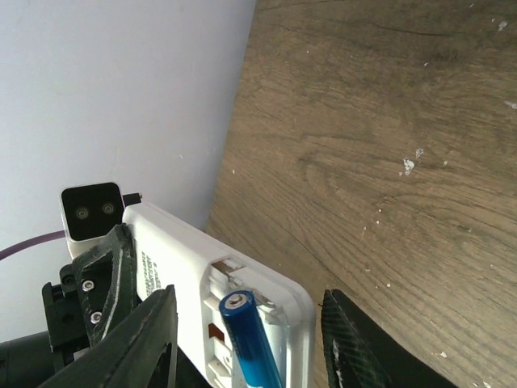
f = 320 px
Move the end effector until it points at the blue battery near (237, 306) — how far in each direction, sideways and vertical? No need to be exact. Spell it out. left: one centimetre; up: one centimetre
